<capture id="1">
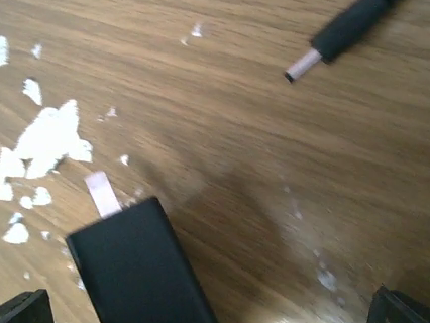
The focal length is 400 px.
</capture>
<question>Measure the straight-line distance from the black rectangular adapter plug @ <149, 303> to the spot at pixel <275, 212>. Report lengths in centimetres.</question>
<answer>4.2 centimetres</answer>
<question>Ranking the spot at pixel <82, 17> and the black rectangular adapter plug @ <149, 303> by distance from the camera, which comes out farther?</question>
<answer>the spot at pixel <82, 17></answer>
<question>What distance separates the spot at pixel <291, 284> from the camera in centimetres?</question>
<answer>10.9 centimetres</answer>
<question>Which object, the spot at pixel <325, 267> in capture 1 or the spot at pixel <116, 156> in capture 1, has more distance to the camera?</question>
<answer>the spot at pixel <116, 156> in capture 1</answer>
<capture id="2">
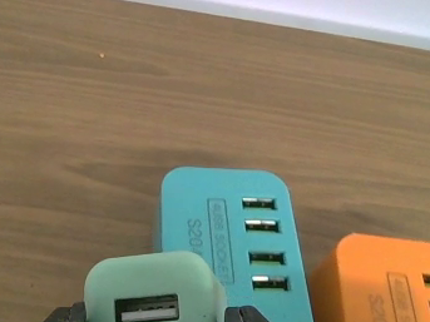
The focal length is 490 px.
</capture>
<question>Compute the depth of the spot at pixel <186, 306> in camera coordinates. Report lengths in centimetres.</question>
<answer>9.2 centimetres</answer>
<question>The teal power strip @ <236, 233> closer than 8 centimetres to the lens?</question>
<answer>no</answer>
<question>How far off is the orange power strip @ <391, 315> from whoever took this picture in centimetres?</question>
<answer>16.7 centimetres</answer>
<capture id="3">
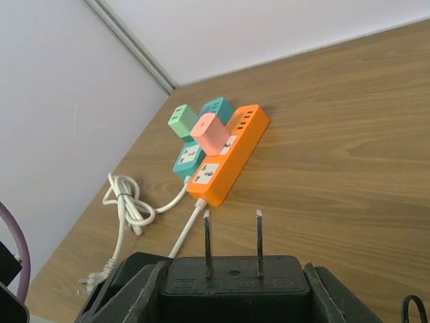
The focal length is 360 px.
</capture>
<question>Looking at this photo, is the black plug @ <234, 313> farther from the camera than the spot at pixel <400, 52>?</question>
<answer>no</answer>
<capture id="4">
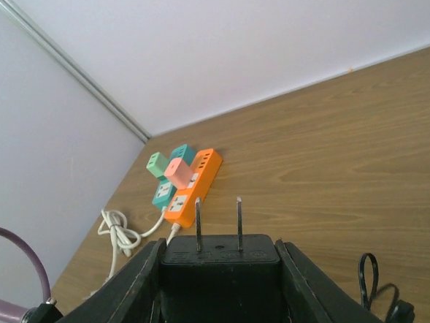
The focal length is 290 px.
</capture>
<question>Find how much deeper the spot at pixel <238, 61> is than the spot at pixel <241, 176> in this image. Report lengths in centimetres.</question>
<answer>10.0 centimetres</answer>
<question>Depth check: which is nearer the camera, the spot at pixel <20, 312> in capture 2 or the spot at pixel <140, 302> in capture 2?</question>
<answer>the spot at pixel <140, 302> in capture 2</answer>
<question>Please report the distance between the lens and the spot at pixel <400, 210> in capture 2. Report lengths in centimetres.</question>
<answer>23.5 centimetres</answer>
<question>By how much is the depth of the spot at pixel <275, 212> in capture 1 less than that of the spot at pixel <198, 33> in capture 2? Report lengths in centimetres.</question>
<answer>17.4 centimetres</answer>
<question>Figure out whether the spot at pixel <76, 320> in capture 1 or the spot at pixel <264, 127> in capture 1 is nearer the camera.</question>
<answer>the spot at pixel <264, 127> in capture 1</answer>
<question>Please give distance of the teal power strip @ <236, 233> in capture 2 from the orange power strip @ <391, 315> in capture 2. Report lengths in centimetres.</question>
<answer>5.6 centimetres</answer>
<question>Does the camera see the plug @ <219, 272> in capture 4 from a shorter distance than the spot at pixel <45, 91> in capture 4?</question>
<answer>yes</answer>
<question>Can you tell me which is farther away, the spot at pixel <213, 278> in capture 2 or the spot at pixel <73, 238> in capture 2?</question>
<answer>the spot at pixel <73, 238> in capture 2</answer>
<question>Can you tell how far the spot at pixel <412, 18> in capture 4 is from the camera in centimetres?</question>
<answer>42.6 centimetres</answer>
